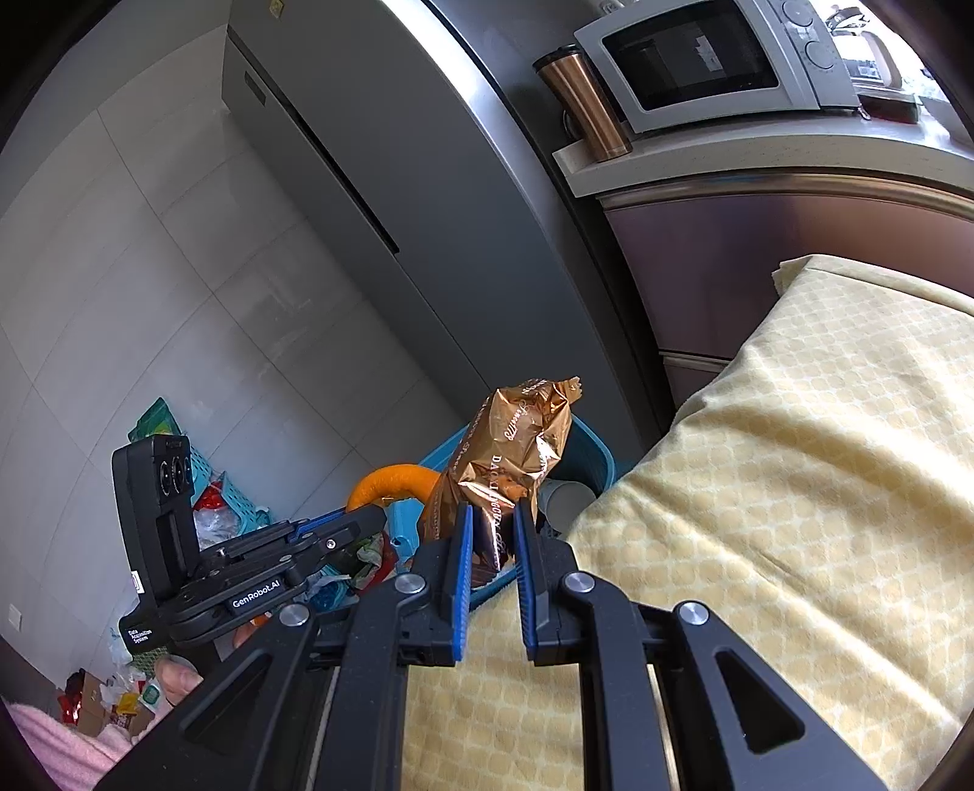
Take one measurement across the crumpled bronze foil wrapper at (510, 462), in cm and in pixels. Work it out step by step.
Real span: about 3.6 cm
Edges: (461, 440), (545, 478)
Apparent span = sqrt((545 - 461)^2 + (478 - 440)^2) = 92 px
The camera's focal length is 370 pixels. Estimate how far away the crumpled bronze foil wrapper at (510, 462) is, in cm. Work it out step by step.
Distance from the camera = focal length * real span / apparent span = 370 * 3.6 / 92 = 14.5 cm
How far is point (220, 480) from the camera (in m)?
1.043
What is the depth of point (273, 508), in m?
1.248
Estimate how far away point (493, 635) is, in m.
0.155
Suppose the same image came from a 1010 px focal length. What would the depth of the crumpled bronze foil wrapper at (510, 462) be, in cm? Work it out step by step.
Distance from the camera = focal length * real span / apparent span = 1010 * 3.6 / 92 = 39.5 cm
